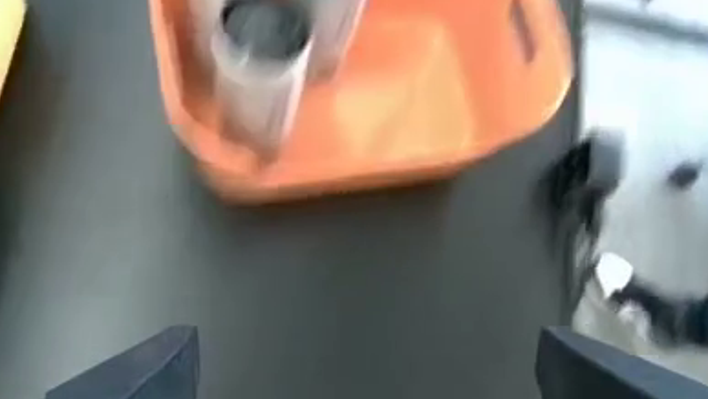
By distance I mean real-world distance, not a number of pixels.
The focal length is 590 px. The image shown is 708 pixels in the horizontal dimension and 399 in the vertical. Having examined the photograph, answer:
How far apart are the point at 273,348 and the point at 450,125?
0.820 ft

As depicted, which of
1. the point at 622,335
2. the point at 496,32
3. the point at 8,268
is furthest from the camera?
the point at 622,335

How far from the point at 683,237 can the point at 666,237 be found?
1.82 inches

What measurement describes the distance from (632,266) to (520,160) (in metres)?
1.09

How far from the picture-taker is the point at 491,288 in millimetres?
504

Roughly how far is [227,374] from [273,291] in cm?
7.2

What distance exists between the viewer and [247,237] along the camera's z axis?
47.2cm

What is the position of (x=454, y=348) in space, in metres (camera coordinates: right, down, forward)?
(0.081, 0.121, 0.479)

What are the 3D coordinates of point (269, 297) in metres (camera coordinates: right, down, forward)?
(-0.067, 0.077, 0.459)

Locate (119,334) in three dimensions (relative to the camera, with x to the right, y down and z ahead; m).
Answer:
(-0.175, 0.100, 0.425)

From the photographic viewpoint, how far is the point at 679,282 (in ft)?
4.90

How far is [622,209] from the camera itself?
5.021ft

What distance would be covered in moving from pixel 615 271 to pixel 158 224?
4.160ft

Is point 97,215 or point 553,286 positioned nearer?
point 97,215

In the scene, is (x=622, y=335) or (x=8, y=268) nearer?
(x=8, y=268)

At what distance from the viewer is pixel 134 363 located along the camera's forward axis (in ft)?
0.27

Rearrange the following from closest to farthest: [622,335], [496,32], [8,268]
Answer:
1. [8,268]
2. [496,32]
3. [622,335]

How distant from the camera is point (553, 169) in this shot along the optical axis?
0.55 meters

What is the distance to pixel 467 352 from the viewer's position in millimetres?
480

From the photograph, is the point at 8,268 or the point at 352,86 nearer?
the point at 8,268

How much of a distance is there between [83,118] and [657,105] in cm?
157.3

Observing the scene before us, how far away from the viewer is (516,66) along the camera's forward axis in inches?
18.36

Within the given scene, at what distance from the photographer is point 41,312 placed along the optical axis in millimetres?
418
